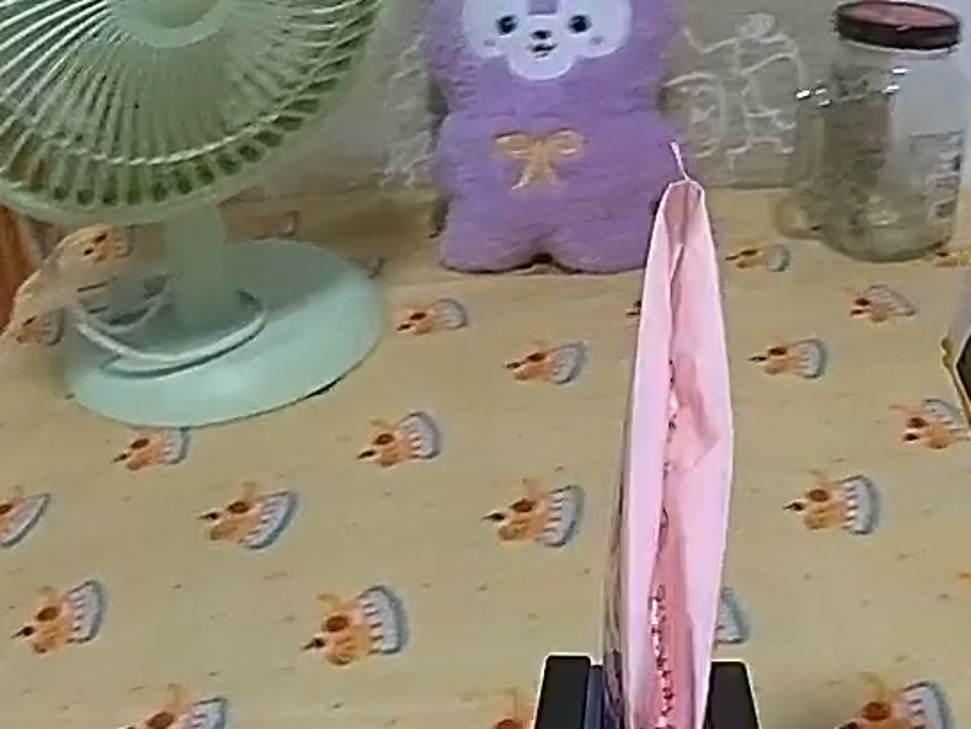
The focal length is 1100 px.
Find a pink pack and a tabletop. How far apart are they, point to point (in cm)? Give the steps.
Pink pack: at (678, 480), depth ≈ 10.7 cm
Tabletop: at (194, 587), depth ≈ 39.0 cm
Offset across the image ≈ 18.1 cm
Depth offset = 39.0 - 10.7 = 28.3 cm
Total distance = √(offset across the image² + depth offset²) = √(18.1² + 28.3²) = 33.6 cm
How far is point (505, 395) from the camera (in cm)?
50.5
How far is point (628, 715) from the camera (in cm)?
10.3
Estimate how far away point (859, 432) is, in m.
0.475
